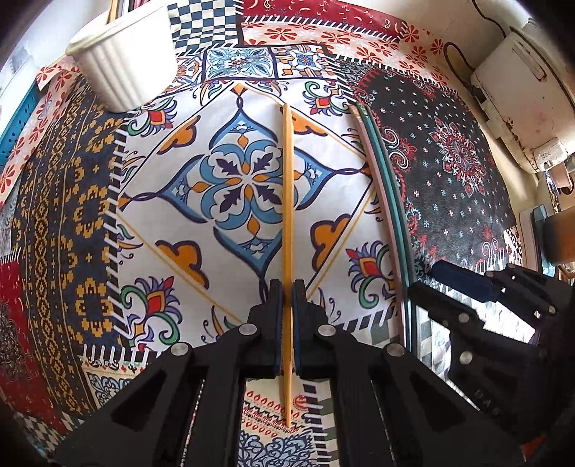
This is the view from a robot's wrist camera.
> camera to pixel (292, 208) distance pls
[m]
0.139
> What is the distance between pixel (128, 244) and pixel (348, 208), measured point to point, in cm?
15.2
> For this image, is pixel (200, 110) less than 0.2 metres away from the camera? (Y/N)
Y
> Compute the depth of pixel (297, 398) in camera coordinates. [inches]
4.4
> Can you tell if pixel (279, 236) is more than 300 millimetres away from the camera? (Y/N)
N
